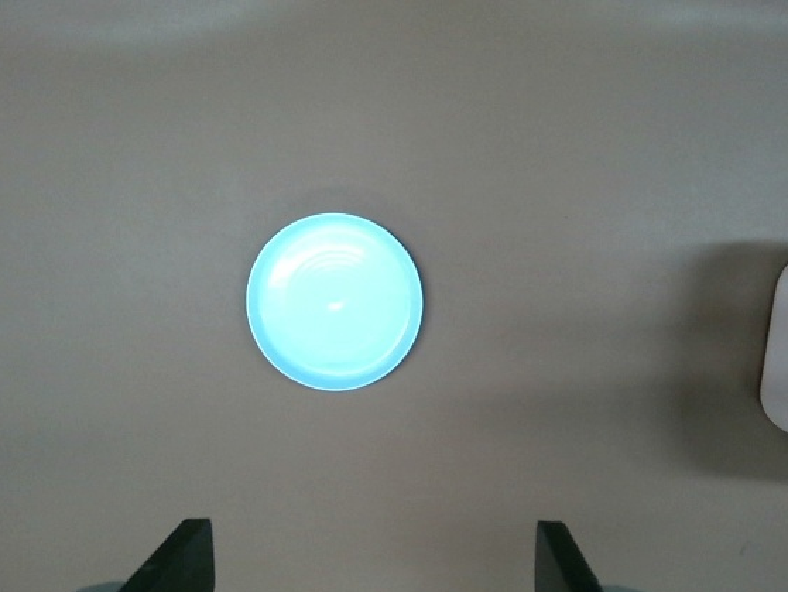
lateral correction for the light blue plate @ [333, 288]	Left
gripper approach offset of the light blue plate	43 cm
